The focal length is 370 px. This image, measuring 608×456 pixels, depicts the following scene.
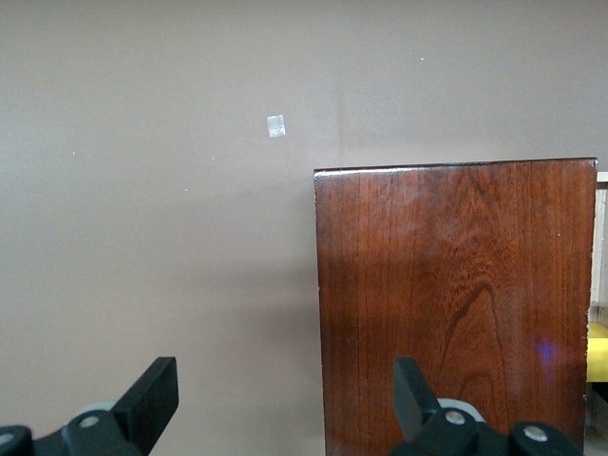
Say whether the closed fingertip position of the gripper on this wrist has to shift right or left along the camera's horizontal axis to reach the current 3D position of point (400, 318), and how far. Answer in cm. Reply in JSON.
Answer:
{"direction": "right", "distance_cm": 10.0}

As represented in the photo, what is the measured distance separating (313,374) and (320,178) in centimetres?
36.9

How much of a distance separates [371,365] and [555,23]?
52.6cm

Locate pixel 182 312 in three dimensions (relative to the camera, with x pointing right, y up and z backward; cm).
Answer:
(-19.7, -12.7, -58.4)

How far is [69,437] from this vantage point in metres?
0.100

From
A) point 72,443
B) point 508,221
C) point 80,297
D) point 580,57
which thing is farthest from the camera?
point 80,297

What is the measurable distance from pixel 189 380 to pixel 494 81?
0.652m

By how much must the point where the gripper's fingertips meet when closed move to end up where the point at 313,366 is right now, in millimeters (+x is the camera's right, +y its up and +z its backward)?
(21, -151, -419)

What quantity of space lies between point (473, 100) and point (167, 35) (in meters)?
0.454

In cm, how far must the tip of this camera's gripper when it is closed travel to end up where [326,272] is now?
19.1

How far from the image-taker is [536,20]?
508 millimetres

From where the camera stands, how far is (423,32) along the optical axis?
51.7 cm

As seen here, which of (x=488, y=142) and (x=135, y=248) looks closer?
(x=488, y=142)

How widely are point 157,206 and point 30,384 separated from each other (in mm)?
378

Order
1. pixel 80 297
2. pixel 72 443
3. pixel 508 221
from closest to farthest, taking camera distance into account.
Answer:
1. pixel 72 443
2. pixel 508 221
3. pixel 80 297

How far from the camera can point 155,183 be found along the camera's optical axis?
0.563 meters

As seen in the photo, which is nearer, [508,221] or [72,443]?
[72,443]

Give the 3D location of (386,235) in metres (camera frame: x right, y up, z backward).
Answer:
(0.074, -0.003, -0.345)

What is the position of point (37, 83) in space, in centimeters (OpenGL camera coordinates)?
(-40.8, 22.6, -55.3)

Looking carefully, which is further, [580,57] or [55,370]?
[55,370]

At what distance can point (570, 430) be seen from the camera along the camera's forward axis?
36.0 centimetres

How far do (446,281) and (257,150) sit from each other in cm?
33.3

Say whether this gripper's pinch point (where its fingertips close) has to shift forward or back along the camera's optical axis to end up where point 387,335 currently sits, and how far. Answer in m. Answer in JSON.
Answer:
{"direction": "forward", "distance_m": 0.193}

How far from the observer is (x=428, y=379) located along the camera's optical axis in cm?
36.0

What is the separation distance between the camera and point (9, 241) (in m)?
0.586

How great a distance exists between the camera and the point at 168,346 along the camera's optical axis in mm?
592

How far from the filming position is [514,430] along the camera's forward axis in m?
0.097
